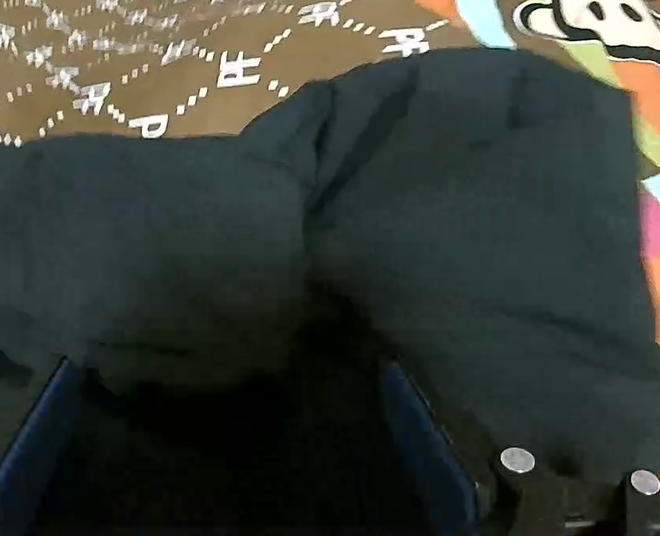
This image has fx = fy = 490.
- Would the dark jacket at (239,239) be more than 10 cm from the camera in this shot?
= yes
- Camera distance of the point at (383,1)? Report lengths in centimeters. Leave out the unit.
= 31.2
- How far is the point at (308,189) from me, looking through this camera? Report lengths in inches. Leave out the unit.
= 6.4
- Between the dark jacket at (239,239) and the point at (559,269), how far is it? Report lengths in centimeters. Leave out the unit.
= 10.0
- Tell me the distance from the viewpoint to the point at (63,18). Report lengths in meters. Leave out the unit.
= 0.473
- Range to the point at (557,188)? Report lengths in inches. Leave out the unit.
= 5.8
